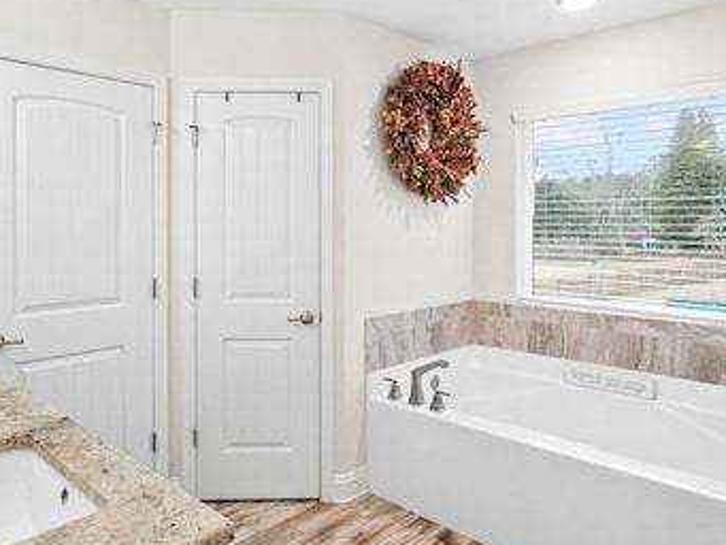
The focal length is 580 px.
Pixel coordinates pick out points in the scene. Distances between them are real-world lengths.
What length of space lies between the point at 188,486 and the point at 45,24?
2.19 m

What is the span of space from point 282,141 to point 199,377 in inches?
48.3

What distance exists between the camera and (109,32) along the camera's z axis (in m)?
2.53

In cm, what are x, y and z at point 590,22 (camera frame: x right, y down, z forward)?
(118, -130, 293)

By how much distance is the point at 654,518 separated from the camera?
79.7 inches

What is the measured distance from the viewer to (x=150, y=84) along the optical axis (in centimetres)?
268

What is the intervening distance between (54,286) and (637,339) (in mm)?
2796

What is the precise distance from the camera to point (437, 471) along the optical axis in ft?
8.81

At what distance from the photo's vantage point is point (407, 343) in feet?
10.6

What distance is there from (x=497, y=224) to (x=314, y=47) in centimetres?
156

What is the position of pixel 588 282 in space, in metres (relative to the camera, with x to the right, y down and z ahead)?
(1.26, 0.04, 3.28)

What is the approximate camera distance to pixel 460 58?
3.52m

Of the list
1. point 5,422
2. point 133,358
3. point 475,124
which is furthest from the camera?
point 475,124

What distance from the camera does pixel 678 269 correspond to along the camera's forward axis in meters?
2.96

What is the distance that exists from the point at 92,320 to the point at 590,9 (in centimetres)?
274

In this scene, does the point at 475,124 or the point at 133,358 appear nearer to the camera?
the point at 133,358

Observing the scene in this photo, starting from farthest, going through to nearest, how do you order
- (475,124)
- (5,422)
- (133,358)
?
(475,124) → (133,358) → (5,422)

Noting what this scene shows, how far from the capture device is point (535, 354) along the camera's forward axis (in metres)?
3.41

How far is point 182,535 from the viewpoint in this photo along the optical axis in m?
0.88

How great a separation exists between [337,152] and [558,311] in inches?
61.6

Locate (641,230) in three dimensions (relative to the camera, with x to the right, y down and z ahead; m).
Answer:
(1.46, -0.23, 3.06)

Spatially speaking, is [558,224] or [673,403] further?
[558,224]
